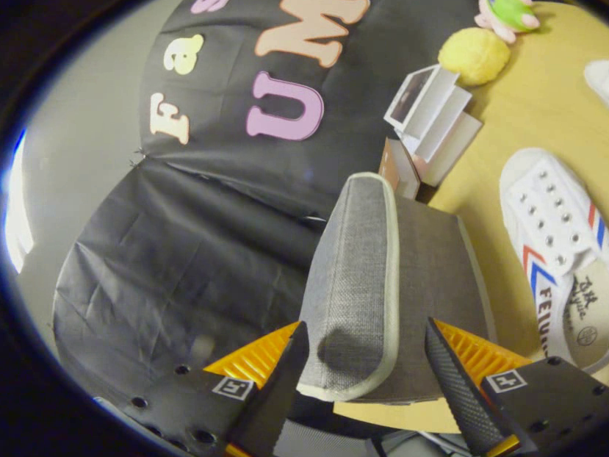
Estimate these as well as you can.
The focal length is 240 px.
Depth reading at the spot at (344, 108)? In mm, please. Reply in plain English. It's about 778 mm away.
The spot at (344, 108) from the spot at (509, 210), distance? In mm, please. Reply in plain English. Around 783 mm.
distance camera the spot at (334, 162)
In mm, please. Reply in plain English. Roughly 981 mm.
